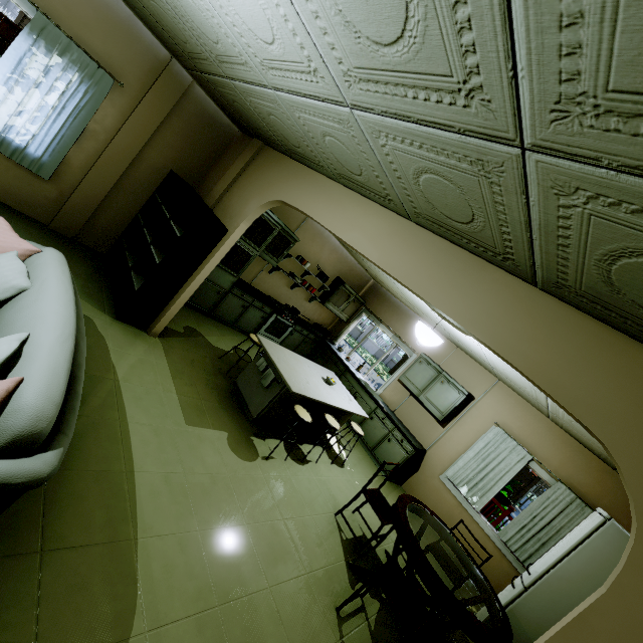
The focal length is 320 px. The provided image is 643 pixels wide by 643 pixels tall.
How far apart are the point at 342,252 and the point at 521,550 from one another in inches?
249

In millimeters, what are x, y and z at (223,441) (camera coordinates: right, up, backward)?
(-1063, -1303, -3488)

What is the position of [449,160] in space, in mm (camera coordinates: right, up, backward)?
(560, 705, -1405)

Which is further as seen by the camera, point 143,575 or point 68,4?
point 68,4

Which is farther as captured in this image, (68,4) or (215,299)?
(215,299)

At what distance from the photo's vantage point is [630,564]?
1.24 meters

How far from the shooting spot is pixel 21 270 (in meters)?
2.04

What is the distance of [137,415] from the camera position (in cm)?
290

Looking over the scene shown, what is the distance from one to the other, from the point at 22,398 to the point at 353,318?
748 centimetres

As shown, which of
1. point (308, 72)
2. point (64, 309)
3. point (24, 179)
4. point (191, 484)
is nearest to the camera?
point (308, 72)

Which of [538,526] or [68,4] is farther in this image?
[538,526]

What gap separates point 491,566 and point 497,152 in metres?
6.40

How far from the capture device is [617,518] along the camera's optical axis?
4.61 meters

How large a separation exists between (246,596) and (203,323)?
4.18 meters

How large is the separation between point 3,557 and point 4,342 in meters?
1.06

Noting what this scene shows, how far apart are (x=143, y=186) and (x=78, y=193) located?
81cm

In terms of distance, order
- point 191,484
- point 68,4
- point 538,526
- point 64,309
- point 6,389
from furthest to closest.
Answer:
point 538,526 → point 68,4 → point 191,484 → point 64,309 → point 6,389

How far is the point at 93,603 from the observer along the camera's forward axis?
1683 mm

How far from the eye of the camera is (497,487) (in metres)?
5.45

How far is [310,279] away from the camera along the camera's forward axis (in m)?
7.51

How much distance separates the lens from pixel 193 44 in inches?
115

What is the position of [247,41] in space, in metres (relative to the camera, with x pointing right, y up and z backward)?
(-0.45, 1.72, -1.97)

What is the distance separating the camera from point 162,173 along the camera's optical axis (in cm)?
479
